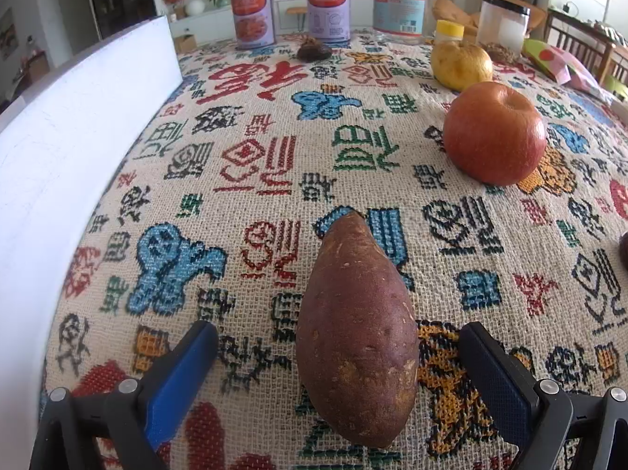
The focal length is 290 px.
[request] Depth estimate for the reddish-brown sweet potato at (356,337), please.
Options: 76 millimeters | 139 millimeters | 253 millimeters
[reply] 76 millimeters
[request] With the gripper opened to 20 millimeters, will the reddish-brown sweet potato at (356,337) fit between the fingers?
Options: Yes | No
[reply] No
